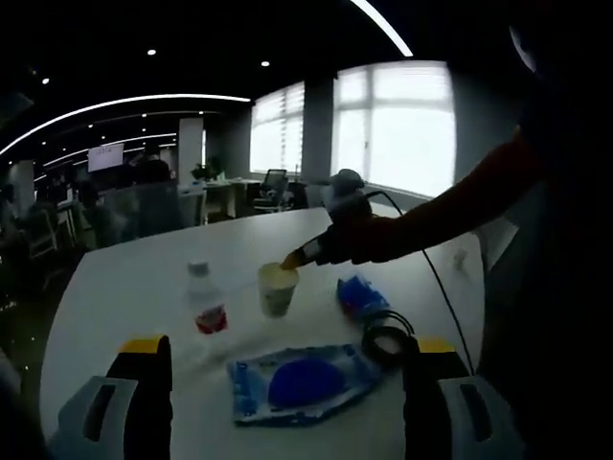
(1) depth of the paper cup at x=276, y=289
Round it.
Solution: Around 32 cm.
(2) Distance, the paper cup at x=276, y=289 to the small blue packet at x=361, y=294? Round it.
Solution: Around 22 cm.
(3) What's the distance from my viewpoint to the small blue packet at x=361, y=294? Round it.
Solution: Around 43 cm.
(4) Which is farther from the spot the photo was taken from, the point at x=304, y=237 or the point at x=435, y=125?
Solution: The point at x=435, y=125.
(5) What's the depth of the point at x=200, y=362 in this frame? Round it.
Solution: Around 27 cm.
